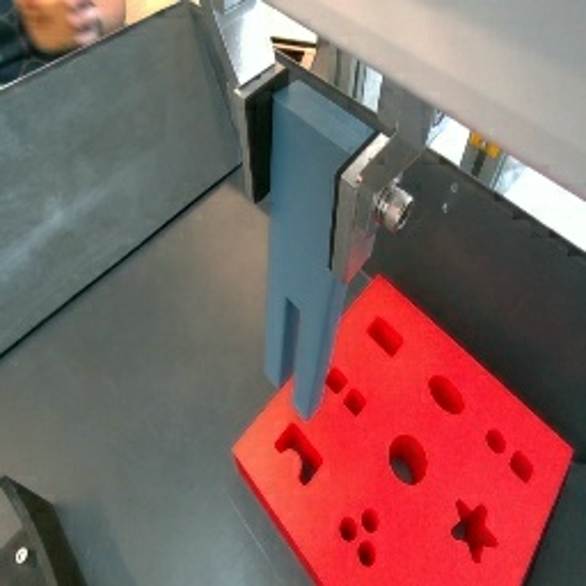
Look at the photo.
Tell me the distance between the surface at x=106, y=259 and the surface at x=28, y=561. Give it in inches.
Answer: In the real scene, the surface at x=106, y=259 and the surface at x=28, y=561 are separated by 10.8in, point to point.
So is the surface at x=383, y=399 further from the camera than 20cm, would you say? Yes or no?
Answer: yes
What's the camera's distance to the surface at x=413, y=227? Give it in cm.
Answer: Relative to the camera, the surface at x=413, y=227 sits at a depth of 42.4cm.
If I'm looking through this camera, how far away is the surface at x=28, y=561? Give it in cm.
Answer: The distance from the camera to the surface at x=28, y=561 is 33.1cm.
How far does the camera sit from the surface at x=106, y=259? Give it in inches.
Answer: In camera coordinates, the surface at x=106, y=259 has a depth of 19.4in.
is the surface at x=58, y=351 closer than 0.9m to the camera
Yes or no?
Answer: yes
